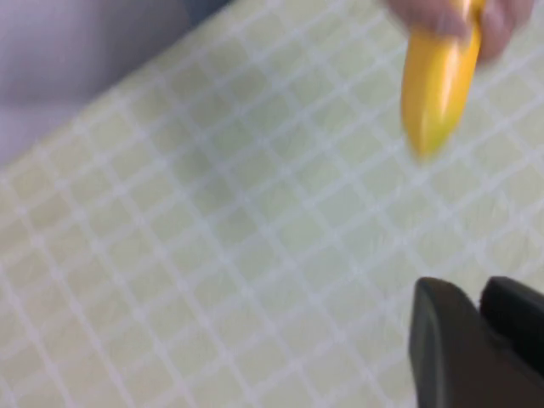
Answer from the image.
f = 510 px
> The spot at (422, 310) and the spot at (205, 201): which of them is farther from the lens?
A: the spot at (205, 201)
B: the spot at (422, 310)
A
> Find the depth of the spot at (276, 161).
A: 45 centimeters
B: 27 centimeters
A
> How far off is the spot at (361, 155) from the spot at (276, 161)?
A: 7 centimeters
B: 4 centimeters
A
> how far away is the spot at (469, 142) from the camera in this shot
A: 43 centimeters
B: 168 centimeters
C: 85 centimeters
A
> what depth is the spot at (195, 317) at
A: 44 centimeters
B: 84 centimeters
A
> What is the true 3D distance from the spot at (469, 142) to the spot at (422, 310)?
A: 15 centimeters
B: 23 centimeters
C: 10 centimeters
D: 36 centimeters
D
